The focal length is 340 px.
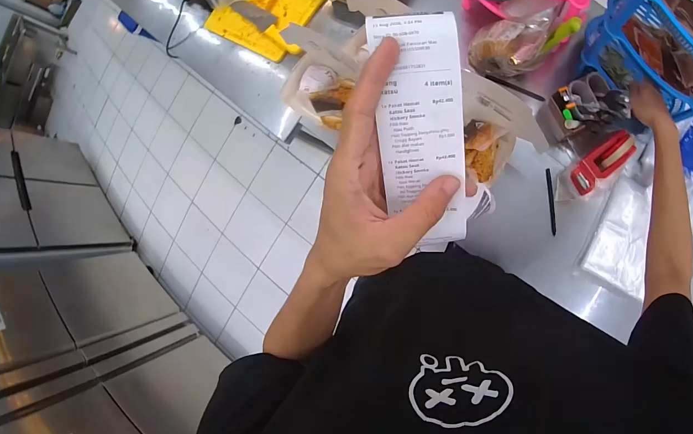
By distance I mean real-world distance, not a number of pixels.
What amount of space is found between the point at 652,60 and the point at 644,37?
0.173ft

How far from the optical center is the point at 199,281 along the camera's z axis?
6.277 feet

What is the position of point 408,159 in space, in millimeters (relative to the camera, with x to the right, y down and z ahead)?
(40, -38, 219)

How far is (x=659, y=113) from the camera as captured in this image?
0.349 meters

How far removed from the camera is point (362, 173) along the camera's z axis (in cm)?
20.7

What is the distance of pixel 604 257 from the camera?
547mm

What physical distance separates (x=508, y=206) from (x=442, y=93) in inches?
19.84

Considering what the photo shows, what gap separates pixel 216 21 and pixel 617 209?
115.9 cm

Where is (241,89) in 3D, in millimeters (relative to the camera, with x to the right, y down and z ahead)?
(-295, -341, 855)

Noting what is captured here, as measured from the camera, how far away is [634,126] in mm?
544

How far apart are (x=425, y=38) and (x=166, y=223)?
2.203 metres

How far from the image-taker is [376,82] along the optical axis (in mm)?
187

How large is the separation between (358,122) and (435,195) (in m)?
0.067

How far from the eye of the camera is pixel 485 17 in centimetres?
64.8

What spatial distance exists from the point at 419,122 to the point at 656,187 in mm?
442

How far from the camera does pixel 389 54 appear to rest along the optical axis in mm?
181

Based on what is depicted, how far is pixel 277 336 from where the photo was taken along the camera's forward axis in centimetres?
37.6

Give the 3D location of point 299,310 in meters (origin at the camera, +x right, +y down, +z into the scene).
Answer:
(-0.047, 0.091, 0.322)
